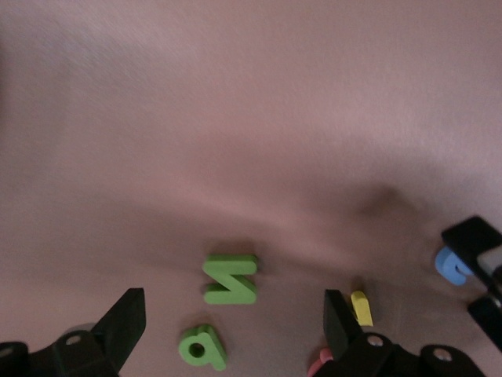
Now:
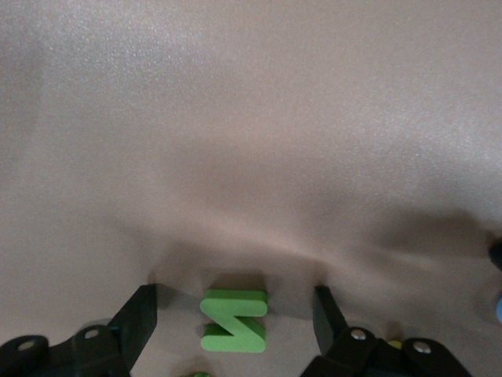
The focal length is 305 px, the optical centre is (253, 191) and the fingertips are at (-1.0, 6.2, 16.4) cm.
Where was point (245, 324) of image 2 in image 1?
[239, 281]
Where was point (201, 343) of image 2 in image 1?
[204, 298]
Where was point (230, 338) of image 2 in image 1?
[227, 292]
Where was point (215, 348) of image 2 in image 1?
[215, 301]
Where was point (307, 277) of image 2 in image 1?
[288, 243]
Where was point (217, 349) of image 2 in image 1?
[217, 303]
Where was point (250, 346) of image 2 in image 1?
[244, 299]
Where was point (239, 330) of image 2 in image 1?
[235, 286]
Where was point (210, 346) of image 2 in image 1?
[212, 300]
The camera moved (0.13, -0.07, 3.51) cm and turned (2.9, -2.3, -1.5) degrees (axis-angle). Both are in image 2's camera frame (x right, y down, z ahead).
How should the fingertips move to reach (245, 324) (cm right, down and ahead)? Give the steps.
Same point in image 1: (239, 281)
Lens distortion: small
Corrected for the turn = (239, 281) rotated by (-2.9, 2.3, 1.5) degrees = (249, 298)
Disparity in y = 298 - 324 = -26 px
Pixels from centre = 298 - 191 = 107 px
Depth = (focal length * move down - pixels from centre * move ahead) / disparity = (305 * (-0.07) - 107 * 3.51) / (-26) = (-21.35 - 375.57) / (-26) = -396.92 / (-26) = 15.3 cm
Right of the camera = (x - centre x) * depth / focal length = (245 - 253) * 15.3 / 305 = -0.4 cm
Down from the camera = (y - centre y) * depth / focal length = (324 - 191) * 15.3 / 305 = 6.7 cm
From the fingertips = (right, down, depth) - fingertips = (-0.4, 6.7, 15.3) - (-1.0, 6.2, 16.4) = (0.6, 0.5, -1.1) cm
Is that point where the fingertips would close? yes
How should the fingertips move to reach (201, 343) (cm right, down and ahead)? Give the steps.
Same point in image 1: (204, 298)
Lens distortion: small
Corrected for the turn = (204, 298) rotated by (-2.9, 2.3, 1.5) degrees = (213, 314)
Disparity in y = 314 - 343 = -29 px
Pixels from centre = 314 - 191 = 123 px
Depth = (focal length * move down - pixels from centre * move ahead) / disparity = (305 * (-0.07) - 123 * 3.51) / (-29) = (-21.35 - 431.73) / (-29) = -453.08 / (-29) = 15.6 cm
Right of the camera = (x - centre x) * depth / focal length = (201 - 253) * 15.6 / 305 = -2.7 cm
Down from the camera = (y - centre y) * depth / focal length = (343 - 191) * 15.6 / 305 = 7.8 cm
From the fingertips = (right, down, depth) - fingertips = (-2.7, 7.8, 15.6) - (-1.0, 6.2, 16.4) = (-1.7, 1.6, -0.8) cm
Is that point where the fingertips would close? maybe
